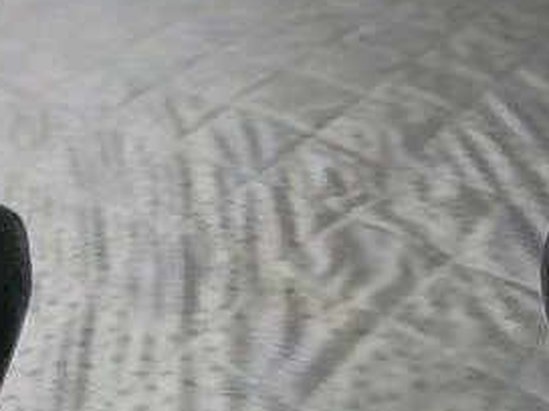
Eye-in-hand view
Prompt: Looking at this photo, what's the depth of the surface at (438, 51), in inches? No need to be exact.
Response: ~35 inches

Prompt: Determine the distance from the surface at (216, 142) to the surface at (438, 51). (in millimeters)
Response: ~286 millimeters

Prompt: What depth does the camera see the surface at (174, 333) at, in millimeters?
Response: ~550 millimeters

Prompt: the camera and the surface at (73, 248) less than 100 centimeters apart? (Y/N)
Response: Y

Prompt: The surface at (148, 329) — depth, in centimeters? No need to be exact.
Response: ~55 centimeters

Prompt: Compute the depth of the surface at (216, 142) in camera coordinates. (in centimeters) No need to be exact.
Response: ~74 centimeters

